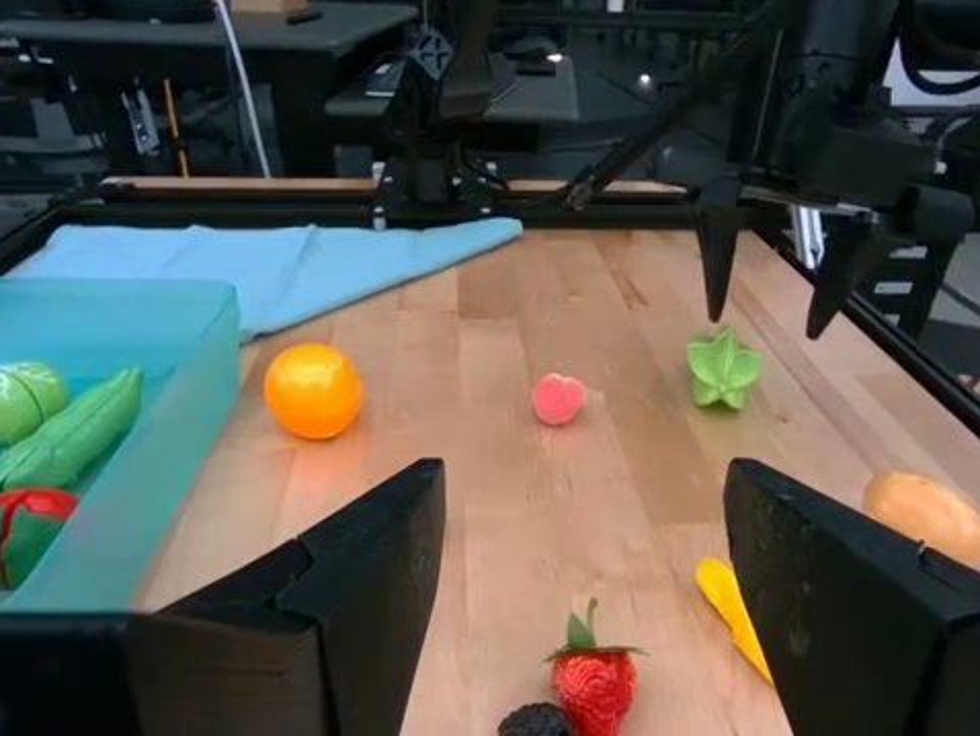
1. Asked to hand over the left-hand one of the two as seen in the picture, which would you give, the strawberry at (593, 671) or the orange at (310, 384)?
the orange
2. In a horizontally flipped print of this photo, which half, right or left, should you tell a friend to check for the orange at (310, 384)?
right
3. A shout from the camera bounces off each object. Which of the strawberry at (593, 671) or the orange at (310, 384) sends its echo back quicker?
the strawberry
